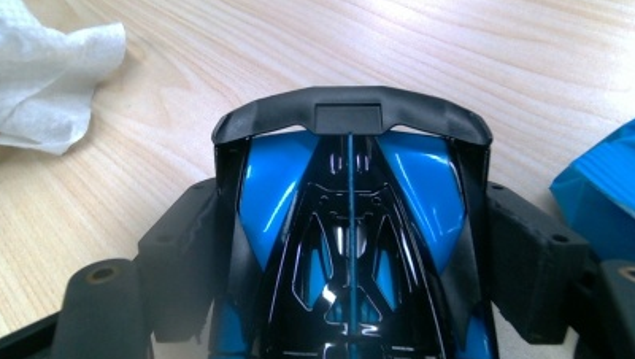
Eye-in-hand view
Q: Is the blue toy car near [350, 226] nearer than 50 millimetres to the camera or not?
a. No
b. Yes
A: a
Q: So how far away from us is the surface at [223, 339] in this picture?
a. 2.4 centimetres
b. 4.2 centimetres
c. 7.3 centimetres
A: c
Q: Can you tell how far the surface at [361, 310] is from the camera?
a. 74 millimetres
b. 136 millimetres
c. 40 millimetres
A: a
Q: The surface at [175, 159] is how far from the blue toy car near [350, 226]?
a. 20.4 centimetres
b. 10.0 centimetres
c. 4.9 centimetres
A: b
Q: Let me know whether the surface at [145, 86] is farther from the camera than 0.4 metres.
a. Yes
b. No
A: b
